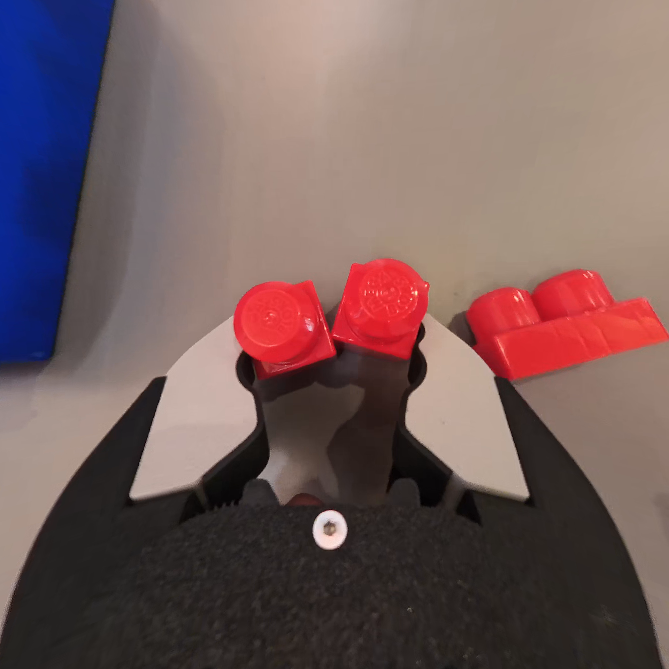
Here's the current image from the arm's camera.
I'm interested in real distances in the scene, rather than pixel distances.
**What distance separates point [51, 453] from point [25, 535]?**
1.5 in.

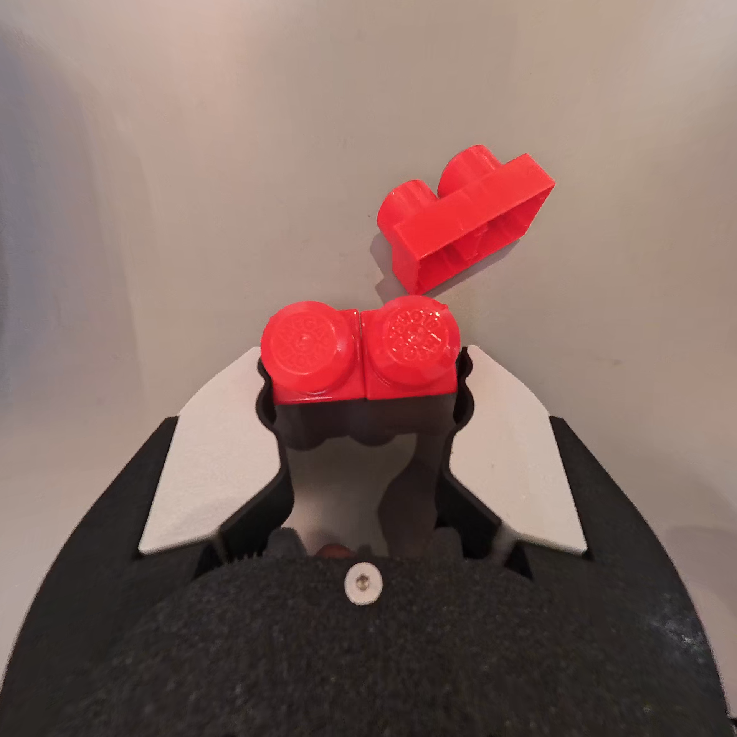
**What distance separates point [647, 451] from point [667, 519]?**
1.1 in.

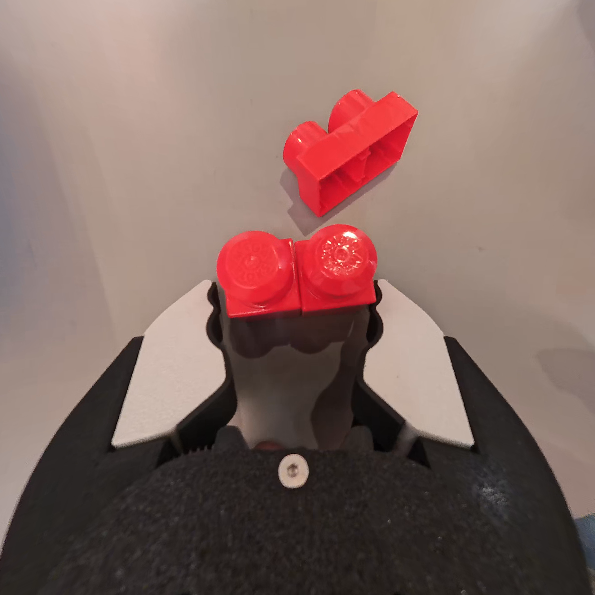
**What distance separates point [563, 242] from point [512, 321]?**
2.3 in.

